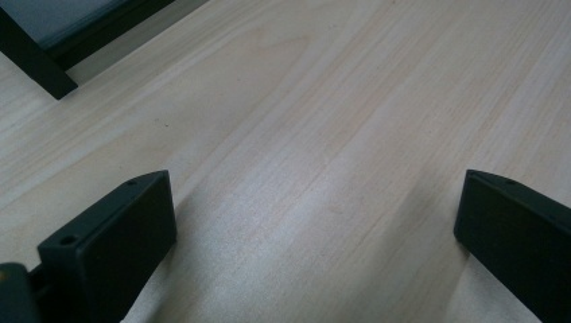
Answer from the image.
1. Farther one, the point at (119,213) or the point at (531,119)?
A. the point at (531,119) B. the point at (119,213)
A. the point at (531,119)
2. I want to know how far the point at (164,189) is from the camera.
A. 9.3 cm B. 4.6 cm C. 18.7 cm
A. 9.3 cm
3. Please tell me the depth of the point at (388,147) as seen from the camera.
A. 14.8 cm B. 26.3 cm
A. 14.8 cm
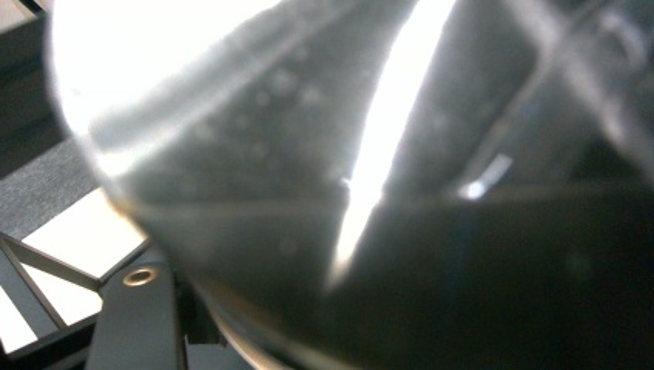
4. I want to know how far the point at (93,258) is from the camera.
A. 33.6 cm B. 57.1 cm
A. 33.6 cm
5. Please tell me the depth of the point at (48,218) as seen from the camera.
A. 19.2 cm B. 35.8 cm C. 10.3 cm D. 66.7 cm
B. 35.8 cm
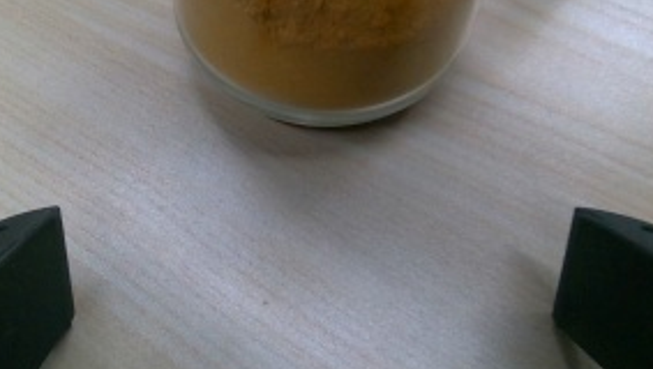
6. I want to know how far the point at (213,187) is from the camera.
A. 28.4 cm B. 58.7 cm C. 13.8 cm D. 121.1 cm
C. 13.8 cm
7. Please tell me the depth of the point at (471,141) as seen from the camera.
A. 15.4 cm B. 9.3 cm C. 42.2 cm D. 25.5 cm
A. 15.4 cm
